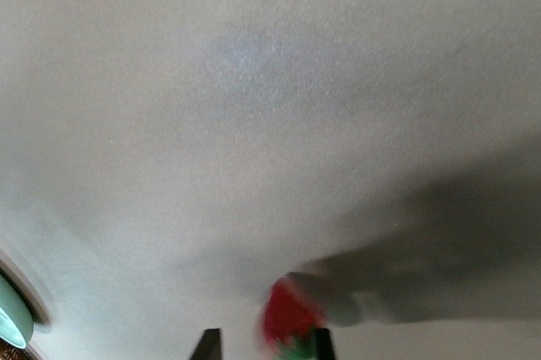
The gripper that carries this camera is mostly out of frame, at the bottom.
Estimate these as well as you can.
the pale mint-green plate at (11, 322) distance (gripper tips):
429 mm
